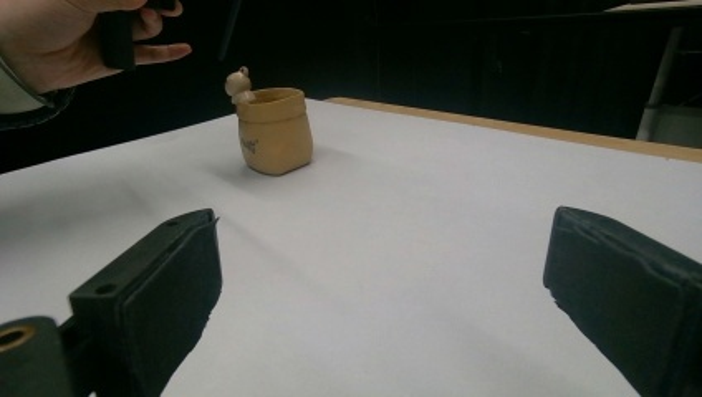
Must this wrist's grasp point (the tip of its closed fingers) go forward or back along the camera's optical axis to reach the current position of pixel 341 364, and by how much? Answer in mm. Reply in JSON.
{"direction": "forward", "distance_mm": 61}

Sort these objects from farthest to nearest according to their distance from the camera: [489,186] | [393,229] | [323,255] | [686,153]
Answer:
[686,153], [489,186], [393,229], [323,255]

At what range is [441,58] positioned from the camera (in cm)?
135.8

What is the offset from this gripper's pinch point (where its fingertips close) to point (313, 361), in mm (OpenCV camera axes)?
(-27, 73, 63)

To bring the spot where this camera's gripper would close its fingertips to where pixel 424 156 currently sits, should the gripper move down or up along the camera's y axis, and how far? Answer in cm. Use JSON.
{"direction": "up", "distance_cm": 5.2}

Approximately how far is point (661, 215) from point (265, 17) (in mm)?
900

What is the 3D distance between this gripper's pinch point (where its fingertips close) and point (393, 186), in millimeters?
228

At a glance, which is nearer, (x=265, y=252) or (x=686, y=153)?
(x=265, y=252)

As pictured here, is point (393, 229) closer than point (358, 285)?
No

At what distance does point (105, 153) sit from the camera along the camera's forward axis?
1.631 feet

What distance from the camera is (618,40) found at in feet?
4.640

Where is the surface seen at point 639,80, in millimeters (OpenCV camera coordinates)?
(1154, -471, 1424)

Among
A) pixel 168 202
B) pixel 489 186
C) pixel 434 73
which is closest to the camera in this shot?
pixel 489 186

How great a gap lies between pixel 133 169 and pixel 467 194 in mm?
382

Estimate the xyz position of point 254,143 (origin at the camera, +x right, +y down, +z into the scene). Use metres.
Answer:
(-0.099, -0.057, 0.371)

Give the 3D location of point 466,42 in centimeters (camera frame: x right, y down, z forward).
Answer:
(42.3, -57.1, 131.1)

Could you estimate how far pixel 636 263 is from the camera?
0.066m

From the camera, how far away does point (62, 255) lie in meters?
0.276

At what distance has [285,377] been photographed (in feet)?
0.554

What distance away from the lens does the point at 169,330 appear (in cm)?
6.6

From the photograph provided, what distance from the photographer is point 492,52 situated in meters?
1.330

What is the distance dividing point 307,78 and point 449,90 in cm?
63.4

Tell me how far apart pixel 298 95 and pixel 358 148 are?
104mm

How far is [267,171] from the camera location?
381 millimetres

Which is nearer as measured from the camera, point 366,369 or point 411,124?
point 366,369

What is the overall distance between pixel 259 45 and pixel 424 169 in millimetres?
706
